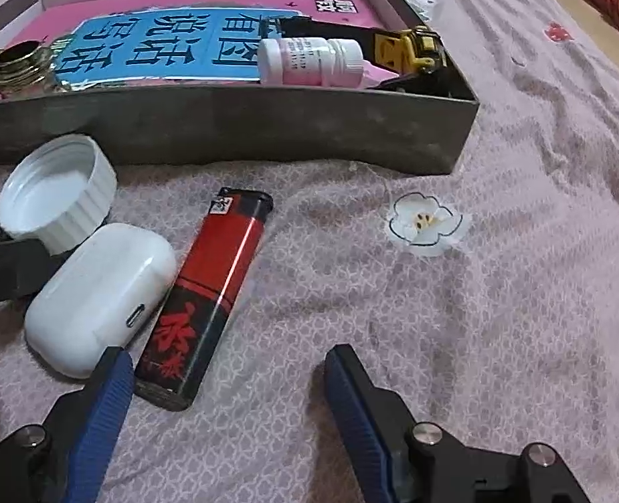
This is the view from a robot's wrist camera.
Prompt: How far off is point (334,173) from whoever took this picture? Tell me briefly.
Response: I'd say 16.1 cm.

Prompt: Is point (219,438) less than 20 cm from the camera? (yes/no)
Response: yes

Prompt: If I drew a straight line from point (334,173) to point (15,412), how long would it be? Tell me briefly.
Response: Close to 14.5 cm.

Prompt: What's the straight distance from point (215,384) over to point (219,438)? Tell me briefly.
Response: 1.7 cm or so.

